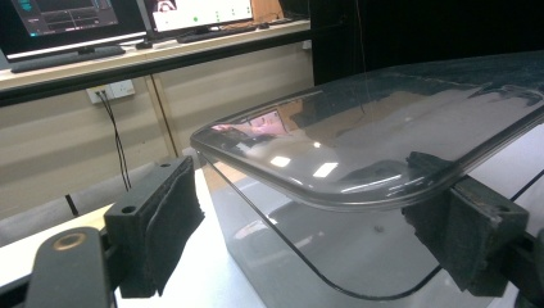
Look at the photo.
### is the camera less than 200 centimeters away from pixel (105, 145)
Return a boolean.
True

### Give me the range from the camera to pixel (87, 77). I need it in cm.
Around 81.5 centimeters

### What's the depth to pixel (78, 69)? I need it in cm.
Around 104.5 centimeters

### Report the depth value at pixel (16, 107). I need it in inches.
Around 39.6 inches

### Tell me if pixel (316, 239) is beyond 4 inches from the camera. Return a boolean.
True

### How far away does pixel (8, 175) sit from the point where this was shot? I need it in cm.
Around 106.2 centimeters

